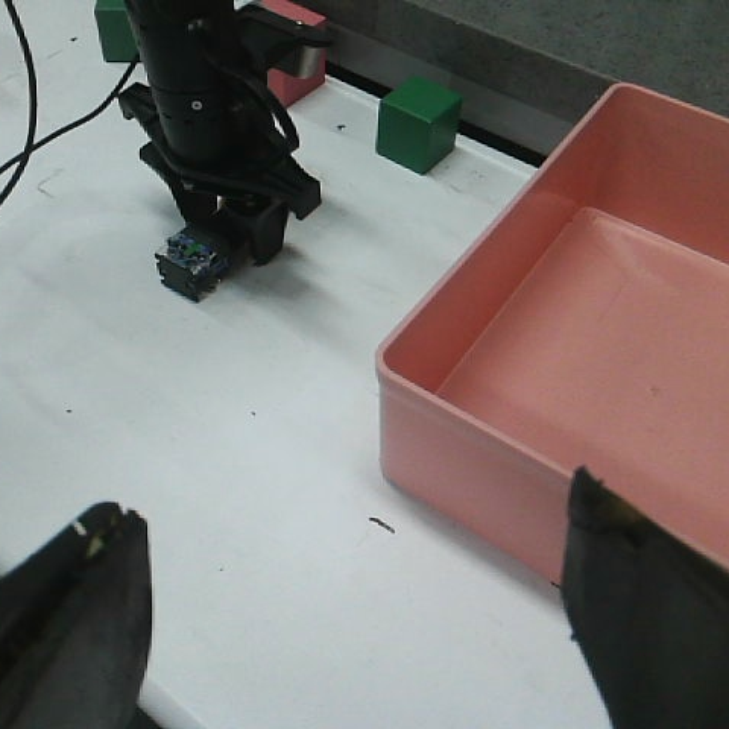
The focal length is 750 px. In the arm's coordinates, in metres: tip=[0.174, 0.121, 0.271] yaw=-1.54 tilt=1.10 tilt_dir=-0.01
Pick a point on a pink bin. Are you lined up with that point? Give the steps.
Pink bin: pixel (631, 330)
Spot straight below the gripper: below the image
Offset right in the image ≈ 0.207 m
Offset up in the image ≈ 0.291 m
Image right, in the arm's axes = (cos(yaw), sin(yaw)) = (cos(-1.54), sin(-1.54)) = (0.031, -1.000)
Image up, in the arm's axes = (-sin(yaw), cos(yaw)) = (1.000, 0.031)
Move = offset right × image right + offset up × image up = 0.207 × (0.031, -1.000) + 0.291 × (1.000, 0.031) = (0.297, -0.198) m
Target = tip + move = (0.174, 0.121) + (0.297, -0.198) = (0.471, -0.077) m
Distance to move = √(0.297² + (-0.198)²) = 0.357 m
Lined up (within 0.02 m)? 0.357 ≥ 0.02, so no
